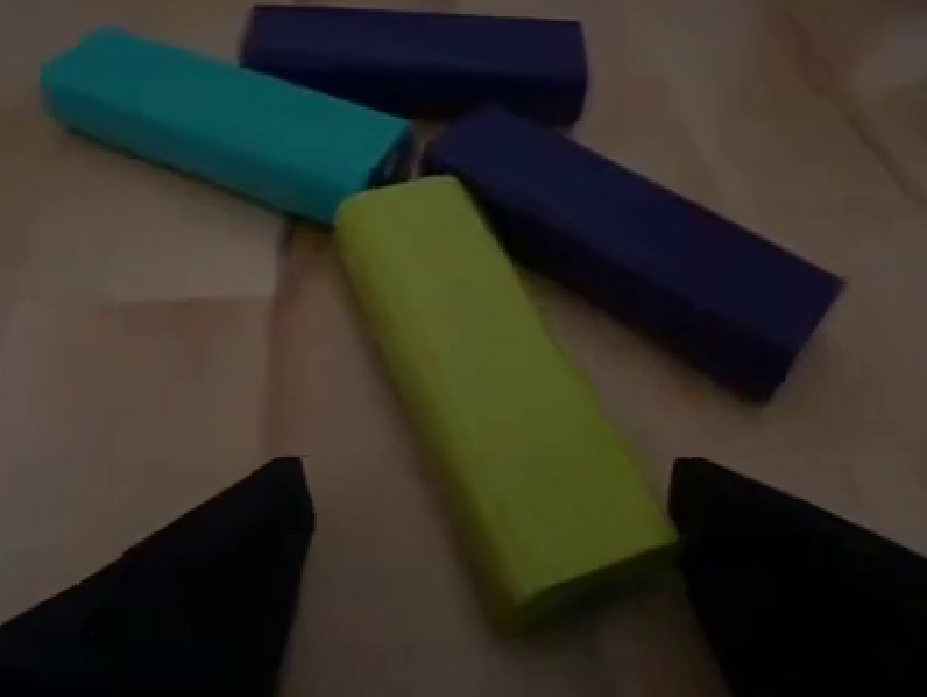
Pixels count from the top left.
- Which would a vertical shutter slit moving right-to-left across the frame expose last, the teal block seen at x=227, y=124 or the lime block seen at x=497, y=402?
- The teal block.
- Measuring how far the lime block seen at x=497, y=402 is from the teal block seen at x=227, y=124, with the tape's end hooked on the teal block seen at x=227, y=124, which way does the tape run across the photo: right or left?
- Right.
